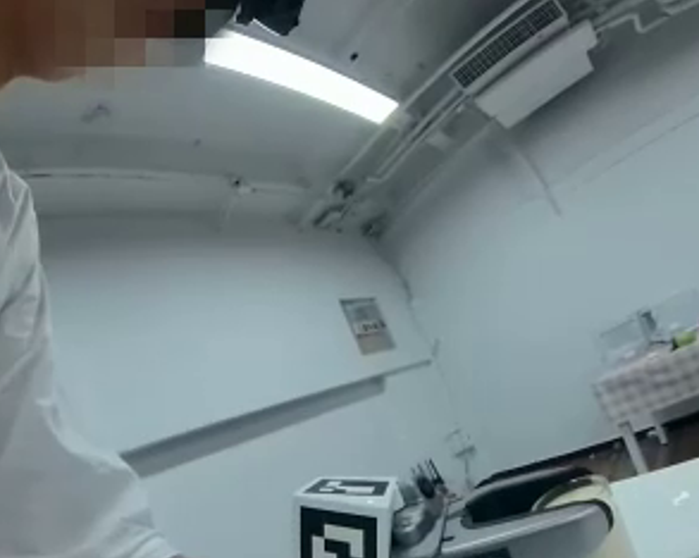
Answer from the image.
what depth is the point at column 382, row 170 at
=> 328 centimetres
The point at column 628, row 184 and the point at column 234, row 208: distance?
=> 311 centimetres
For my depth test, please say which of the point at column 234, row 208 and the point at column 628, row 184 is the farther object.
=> the point at column 234, row 208
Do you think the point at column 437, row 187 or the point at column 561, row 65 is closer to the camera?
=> the point at column 561, row 65
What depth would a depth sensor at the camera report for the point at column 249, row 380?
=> 251 centimetres
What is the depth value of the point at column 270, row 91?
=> 258 centimetres
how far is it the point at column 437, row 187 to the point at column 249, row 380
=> 248 centimetres
